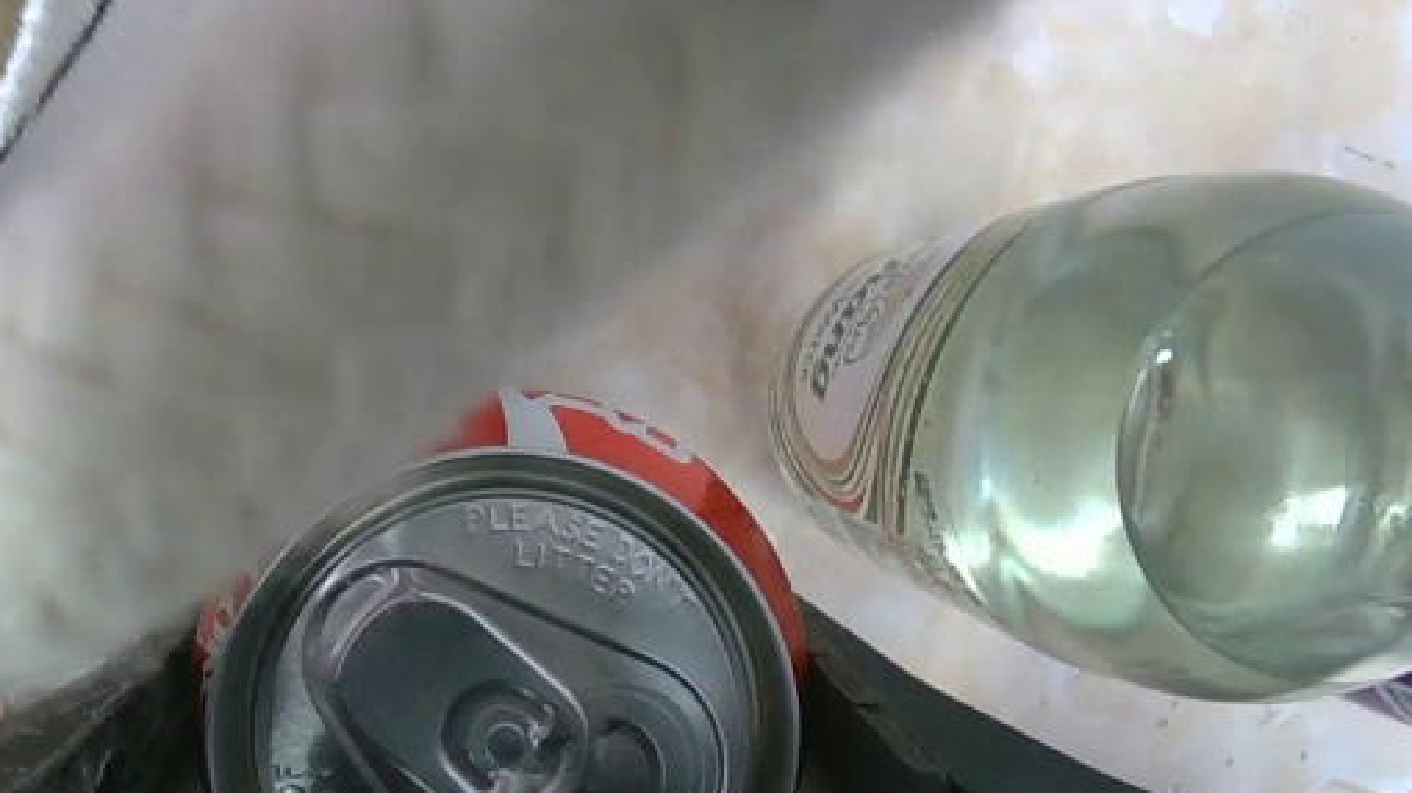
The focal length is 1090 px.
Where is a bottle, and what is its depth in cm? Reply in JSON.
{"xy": [1130, 417], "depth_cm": 11.2}
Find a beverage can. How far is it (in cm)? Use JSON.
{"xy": [506, 691], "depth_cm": 10.1}
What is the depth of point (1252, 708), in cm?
24.8
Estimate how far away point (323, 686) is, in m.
0.102
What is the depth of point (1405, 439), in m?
0.090
